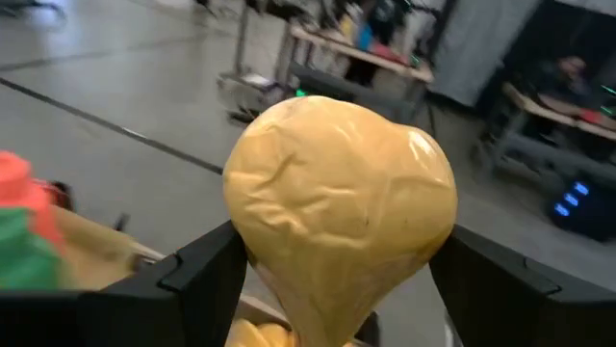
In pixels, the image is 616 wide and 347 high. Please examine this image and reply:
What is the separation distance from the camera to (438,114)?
4.636m

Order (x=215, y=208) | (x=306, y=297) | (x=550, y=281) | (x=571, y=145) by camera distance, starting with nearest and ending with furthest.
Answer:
1. (x=550, y=281)
2. (x=306, y=297)
3. (x=215, y=208)
4. (x=571, y=145)

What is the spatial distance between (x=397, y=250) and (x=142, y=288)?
6.0 cm

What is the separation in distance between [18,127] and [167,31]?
3049 mm

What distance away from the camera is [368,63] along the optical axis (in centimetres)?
292.6

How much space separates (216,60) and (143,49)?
0.854 meters

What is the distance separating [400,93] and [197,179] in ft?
6.511

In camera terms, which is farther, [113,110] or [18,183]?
[113,110]

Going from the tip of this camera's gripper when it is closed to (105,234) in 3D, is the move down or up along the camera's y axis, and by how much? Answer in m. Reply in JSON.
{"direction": "down", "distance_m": 0.067}

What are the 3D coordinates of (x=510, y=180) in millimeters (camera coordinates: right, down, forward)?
(2172, 61, 3335)

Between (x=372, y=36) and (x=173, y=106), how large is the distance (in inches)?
74.21

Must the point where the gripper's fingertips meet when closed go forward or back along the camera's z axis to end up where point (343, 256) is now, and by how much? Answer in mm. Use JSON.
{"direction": "back", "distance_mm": 27}

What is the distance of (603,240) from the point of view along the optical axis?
2.746 meters

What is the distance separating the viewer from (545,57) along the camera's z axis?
3.841 metres

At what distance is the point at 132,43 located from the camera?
3839 millimetres

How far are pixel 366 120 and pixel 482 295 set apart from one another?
53mm

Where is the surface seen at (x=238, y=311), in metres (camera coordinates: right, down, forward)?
(-0.105, 0.205, 0.469)

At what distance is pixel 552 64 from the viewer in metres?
3.481

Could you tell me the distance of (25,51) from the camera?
9.700 ft

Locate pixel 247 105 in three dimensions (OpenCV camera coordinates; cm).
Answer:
(-61.6, -71.1, 320.7)

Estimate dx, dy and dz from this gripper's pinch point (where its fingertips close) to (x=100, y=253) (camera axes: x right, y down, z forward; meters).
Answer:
(-0.301, 0.092, 0.326)

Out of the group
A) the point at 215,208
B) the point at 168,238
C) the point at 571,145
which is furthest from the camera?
the point at 571,145

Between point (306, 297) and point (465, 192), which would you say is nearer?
point (306, 297)

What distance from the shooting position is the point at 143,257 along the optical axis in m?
0.484

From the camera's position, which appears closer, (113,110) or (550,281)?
(550,281)

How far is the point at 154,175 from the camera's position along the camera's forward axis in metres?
2.043

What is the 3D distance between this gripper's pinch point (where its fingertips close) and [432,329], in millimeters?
1757
